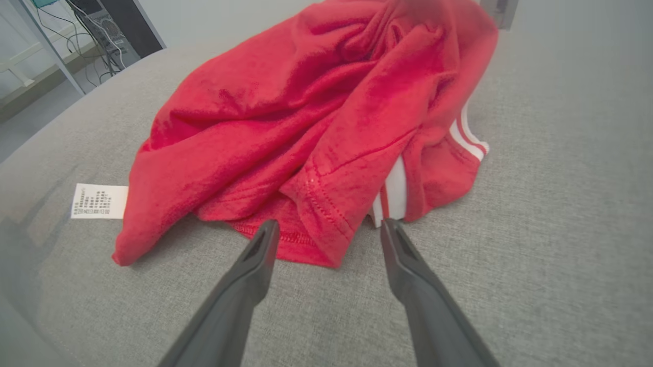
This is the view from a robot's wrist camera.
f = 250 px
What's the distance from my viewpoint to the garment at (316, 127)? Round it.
Roughly 14 cm from the viewpoint.
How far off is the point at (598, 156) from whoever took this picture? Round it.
The depth is 14 cm.
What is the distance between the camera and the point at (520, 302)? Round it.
About 12 cm.
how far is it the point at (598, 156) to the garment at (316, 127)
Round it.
They're about 17 cm apart.
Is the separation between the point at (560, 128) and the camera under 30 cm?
Yes
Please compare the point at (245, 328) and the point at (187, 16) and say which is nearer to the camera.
The point at (245, 328) sits closer.
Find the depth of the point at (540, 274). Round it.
That's 12 cm.
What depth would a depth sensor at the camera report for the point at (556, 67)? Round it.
The camera is 21 cm from the point at (556, 67).
